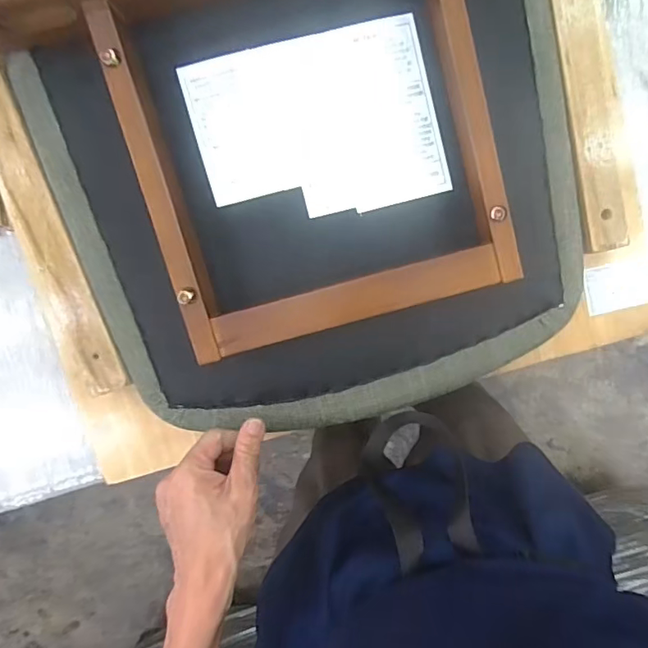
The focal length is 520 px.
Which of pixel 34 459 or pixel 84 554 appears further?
pixel 84 554

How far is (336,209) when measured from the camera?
46.9 cm

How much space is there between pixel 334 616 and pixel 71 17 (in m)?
0.502

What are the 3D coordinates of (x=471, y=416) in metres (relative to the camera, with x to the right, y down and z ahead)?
(0.188, 0.116, 0.633)

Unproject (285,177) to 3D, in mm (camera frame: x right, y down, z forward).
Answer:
(-31, -133, 474)

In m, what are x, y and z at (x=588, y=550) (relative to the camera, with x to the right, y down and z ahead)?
(0.216, 0.184, 0.397)

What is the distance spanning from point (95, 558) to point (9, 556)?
18.3 cm

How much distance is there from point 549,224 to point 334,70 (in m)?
0.243

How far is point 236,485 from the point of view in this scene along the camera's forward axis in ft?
1.389

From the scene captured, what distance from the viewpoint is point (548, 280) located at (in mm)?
473

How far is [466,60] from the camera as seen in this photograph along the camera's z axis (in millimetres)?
400

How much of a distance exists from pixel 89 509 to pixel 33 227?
1064 mm

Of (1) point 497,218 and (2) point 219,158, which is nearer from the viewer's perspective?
(1) point 497,218

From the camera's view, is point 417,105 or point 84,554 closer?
point 417,105

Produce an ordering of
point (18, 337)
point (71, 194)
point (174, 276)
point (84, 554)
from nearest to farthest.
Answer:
point (174, 276) < point (71, 194) < point (18, 337) < point (84, 554)

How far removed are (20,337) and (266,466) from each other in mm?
822

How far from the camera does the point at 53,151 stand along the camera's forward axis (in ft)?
1.608

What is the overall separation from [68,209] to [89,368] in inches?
5.75

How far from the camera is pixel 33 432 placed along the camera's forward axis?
579mm

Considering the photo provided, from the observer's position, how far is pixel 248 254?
1.657 ft

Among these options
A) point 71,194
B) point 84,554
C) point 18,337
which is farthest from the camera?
point 84,554

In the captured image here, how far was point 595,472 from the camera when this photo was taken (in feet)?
4.280

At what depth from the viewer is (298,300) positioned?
45.1 cm
